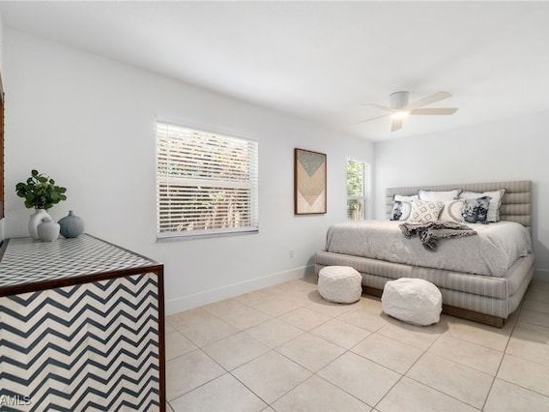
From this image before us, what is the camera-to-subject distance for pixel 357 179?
18.0 feet

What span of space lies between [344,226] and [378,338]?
5.56ft

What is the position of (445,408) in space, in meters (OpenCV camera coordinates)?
(0.91, 1.09, 1.49)

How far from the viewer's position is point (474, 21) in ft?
6.34

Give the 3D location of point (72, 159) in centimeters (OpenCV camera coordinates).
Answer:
(-163, -38, 223)

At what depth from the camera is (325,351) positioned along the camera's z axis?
81.4 inches

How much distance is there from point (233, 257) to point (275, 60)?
7.04 ft

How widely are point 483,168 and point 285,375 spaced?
4.52m

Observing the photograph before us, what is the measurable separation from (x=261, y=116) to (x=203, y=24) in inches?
67.6

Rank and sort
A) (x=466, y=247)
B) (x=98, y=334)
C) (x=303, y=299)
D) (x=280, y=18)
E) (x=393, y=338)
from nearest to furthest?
(x=98, y=334) < (x=280, y=18) < (x=393, y=338) < (x=466, y=247) < (x=303, y=299)

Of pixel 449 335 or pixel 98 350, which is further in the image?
pixel 449 335

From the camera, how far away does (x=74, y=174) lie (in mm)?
2241

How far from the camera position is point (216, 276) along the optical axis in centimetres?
314

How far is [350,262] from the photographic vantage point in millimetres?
3441

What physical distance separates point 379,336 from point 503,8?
2481 millimetres

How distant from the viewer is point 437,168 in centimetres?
490

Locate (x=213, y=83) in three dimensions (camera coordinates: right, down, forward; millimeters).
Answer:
(-649, -1292, 2928)

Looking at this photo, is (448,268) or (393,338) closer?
(393,338)

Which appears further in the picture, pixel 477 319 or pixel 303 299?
pixel 303 299

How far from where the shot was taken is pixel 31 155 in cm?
206

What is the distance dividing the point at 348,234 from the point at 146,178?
2498 mm

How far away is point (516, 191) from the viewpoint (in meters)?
4.06

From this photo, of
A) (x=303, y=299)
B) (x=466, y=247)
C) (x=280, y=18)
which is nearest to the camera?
(x=280, y=18)
